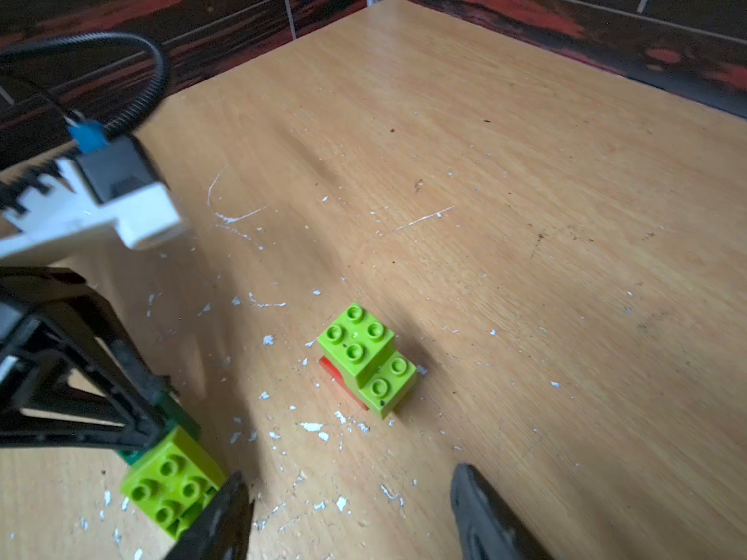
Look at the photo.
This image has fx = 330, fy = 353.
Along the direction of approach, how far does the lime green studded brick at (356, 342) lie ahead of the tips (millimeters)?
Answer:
90mm
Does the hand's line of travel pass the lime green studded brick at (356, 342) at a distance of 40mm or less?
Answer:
yes
